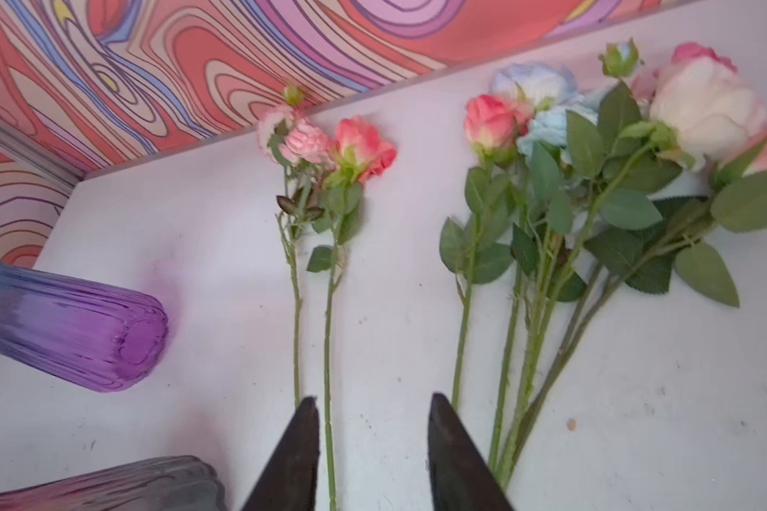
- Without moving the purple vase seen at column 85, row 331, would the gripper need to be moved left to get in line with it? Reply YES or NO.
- YES
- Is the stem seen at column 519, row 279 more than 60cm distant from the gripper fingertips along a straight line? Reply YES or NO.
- NO
